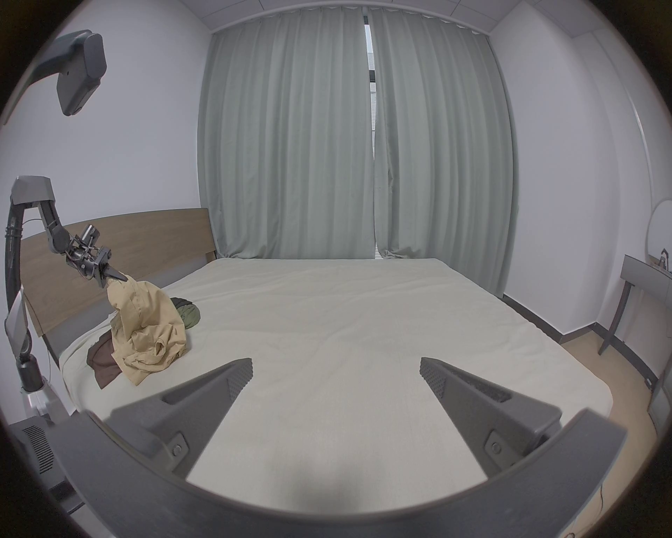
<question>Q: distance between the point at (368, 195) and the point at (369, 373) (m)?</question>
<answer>1.23 m</answer>
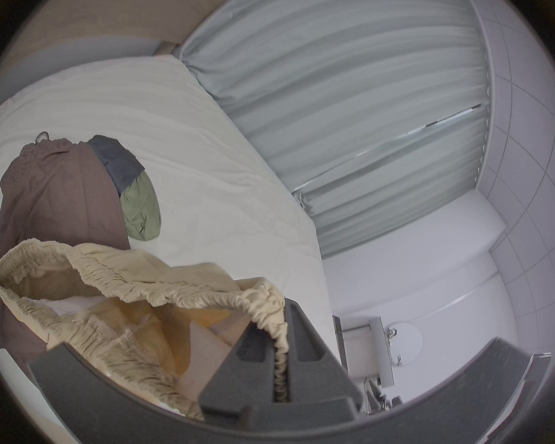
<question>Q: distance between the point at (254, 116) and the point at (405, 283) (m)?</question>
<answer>2.61 m</answer>
